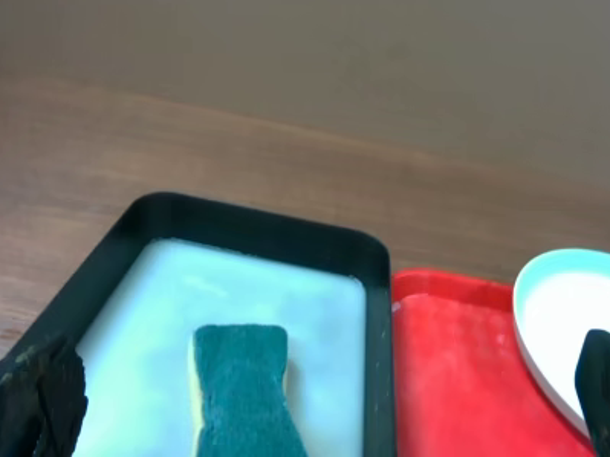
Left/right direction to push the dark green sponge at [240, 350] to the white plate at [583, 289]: right.
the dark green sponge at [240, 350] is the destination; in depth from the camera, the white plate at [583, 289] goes closer
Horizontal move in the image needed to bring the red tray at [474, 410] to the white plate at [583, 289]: right.
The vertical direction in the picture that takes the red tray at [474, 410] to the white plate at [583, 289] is up.
